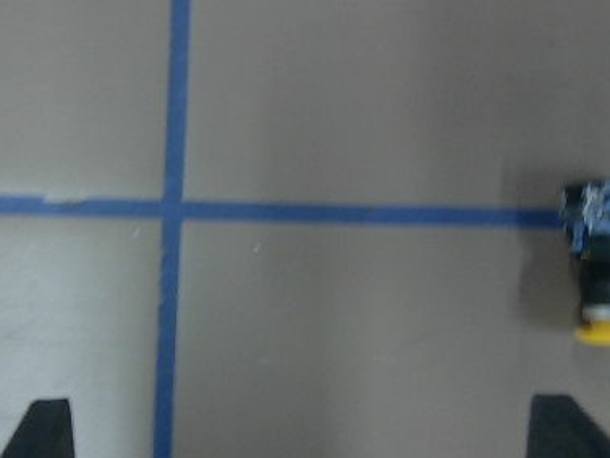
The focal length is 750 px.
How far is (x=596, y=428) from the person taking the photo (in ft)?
0.409

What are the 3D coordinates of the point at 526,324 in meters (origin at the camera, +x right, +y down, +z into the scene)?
(0.107, 0.047, 0.375)

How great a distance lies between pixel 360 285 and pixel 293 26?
132mm

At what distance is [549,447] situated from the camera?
0.133 m

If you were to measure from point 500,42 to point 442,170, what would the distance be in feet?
0.241

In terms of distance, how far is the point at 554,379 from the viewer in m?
0.374

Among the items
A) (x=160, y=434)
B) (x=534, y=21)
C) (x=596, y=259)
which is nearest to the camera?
(x=160, y=434)

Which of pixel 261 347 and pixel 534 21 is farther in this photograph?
pixel 534 21

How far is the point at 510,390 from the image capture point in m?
0.371

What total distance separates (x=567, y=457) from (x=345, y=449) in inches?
9.46

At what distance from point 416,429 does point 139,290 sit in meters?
0.147

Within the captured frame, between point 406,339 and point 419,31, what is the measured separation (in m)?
0.154

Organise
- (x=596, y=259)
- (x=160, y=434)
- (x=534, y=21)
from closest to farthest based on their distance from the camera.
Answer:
(x=160, y=434), (x=596, y=259), (x=534, y=21)

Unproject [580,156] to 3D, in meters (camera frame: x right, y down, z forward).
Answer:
(0.137, -0.037, 0.389)

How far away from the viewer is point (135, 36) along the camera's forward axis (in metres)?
0.361

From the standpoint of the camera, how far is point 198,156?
1.180 feet

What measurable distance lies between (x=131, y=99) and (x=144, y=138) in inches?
0.79

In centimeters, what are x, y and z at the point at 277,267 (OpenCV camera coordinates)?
(-1.3, 1.9, 36.0)

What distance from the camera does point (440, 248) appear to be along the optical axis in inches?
14.68

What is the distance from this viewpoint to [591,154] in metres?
0.390

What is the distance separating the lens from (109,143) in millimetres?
354

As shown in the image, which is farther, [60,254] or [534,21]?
[534,21]
